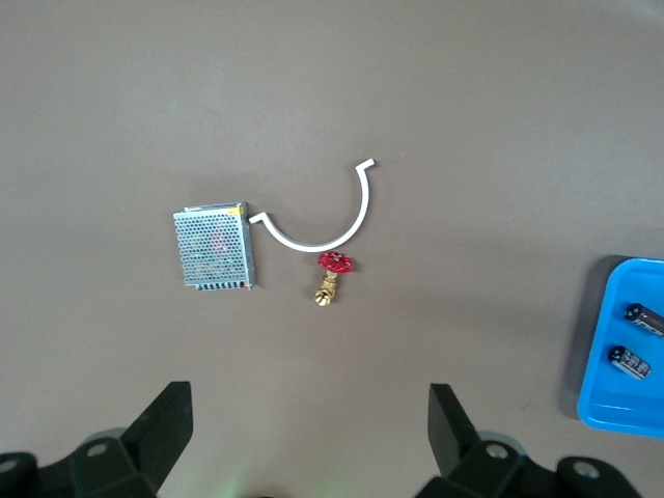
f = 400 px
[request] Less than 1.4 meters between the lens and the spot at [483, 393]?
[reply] yes
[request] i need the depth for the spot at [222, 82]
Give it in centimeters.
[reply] 57.8 centimeters
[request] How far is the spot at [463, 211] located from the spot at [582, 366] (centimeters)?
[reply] 30.8 centimeters
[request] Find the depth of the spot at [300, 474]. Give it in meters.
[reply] 0.692 meters
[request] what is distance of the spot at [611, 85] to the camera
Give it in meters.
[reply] 0.537 meters
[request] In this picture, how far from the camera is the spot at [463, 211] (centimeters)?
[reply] 58.4 centimeters
